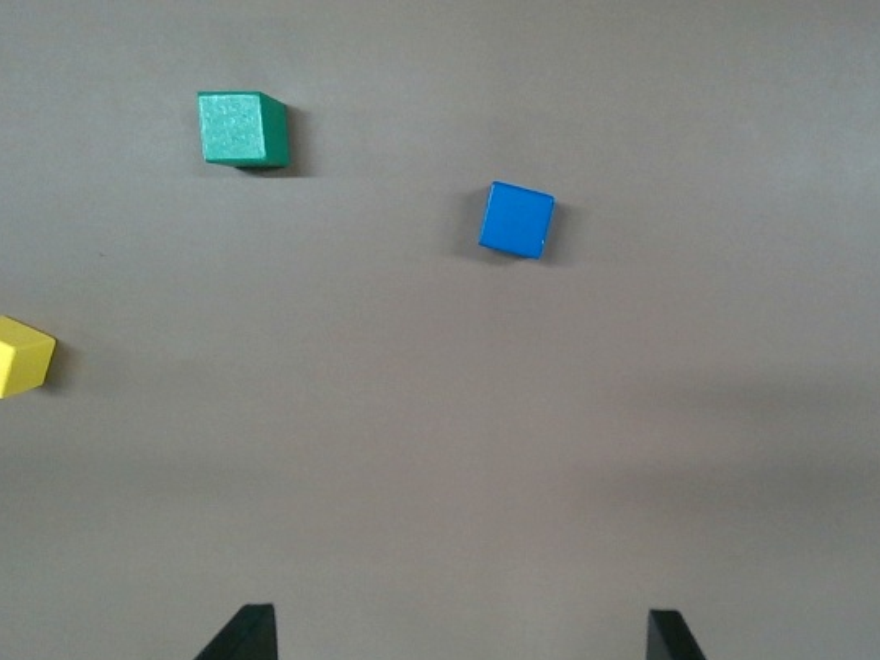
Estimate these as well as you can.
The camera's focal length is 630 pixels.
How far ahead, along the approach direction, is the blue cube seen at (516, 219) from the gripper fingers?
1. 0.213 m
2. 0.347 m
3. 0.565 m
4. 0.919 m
2

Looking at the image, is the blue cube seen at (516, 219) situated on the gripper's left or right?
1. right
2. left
1

